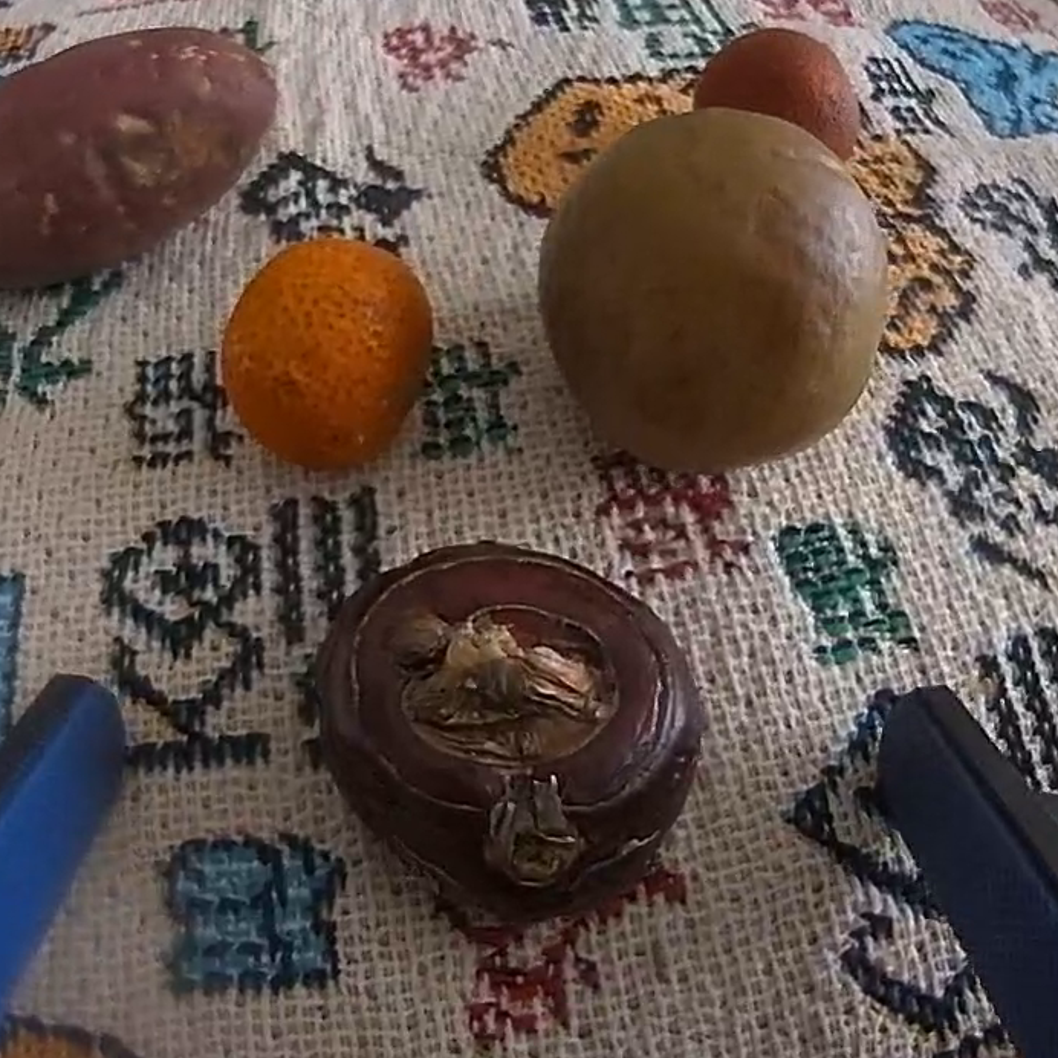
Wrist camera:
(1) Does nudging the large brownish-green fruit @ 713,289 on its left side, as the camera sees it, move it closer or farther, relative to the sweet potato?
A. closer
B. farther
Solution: B
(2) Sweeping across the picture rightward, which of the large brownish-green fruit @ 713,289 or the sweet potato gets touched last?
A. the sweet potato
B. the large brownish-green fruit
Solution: B
